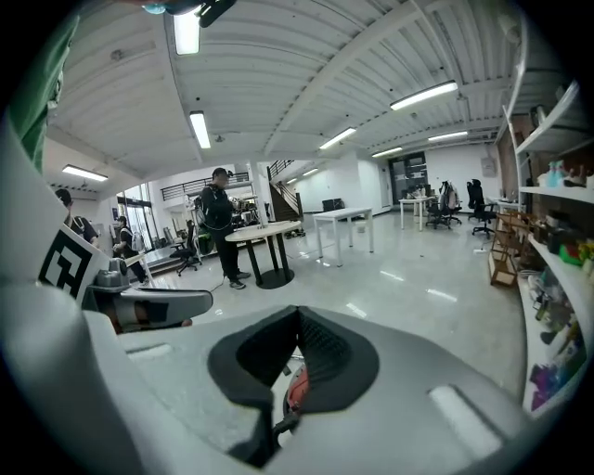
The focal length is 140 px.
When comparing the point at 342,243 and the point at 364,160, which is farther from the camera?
the point at 364,160

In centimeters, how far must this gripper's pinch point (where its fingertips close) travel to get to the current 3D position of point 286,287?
169.6

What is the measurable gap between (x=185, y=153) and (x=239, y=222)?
2.396 meters

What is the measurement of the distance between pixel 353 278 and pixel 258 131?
11.710ft

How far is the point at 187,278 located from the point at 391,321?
3.253 meters

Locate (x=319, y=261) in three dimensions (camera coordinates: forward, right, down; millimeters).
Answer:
(2286, 368, 397)

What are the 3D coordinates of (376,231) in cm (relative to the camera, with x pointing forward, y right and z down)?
(333.1, 203.3, -15.2)

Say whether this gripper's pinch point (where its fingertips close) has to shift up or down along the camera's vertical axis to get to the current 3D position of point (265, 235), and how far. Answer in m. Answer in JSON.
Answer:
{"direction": "up", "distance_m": 0.075}

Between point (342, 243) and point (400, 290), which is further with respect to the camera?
point (342, 243)

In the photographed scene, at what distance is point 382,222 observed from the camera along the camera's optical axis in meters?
4.214

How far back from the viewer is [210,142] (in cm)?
261.6

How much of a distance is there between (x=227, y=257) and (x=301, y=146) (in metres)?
4.042

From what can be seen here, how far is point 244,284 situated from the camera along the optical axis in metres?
1.872

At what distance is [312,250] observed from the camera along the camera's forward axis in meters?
2.800

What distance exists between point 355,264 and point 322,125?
3.330 meters

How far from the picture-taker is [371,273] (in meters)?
1.638

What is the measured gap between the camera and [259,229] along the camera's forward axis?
172.7 centimetres

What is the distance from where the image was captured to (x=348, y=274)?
5.662 feet

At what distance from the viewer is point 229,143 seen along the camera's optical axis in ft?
9.758

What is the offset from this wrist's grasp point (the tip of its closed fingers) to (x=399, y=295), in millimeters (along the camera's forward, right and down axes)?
(1028, 1006, 518)

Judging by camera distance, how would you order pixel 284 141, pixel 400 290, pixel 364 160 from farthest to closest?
pixel 364 160, pixel 284 141, pixel 400 290

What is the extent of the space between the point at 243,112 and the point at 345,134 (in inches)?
86.93

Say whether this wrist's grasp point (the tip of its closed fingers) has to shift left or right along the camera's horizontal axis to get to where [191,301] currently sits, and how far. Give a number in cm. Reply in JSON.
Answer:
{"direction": "left", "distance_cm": 11.1}

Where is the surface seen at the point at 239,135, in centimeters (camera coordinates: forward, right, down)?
(277.9, -138.2, -243.5)

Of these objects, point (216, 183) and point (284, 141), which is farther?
point (284, 141)

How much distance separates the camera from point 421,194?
9.990 ft

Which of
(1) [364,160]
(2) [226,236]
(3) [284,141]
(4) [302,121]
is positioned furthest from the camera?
(1) [364,160]
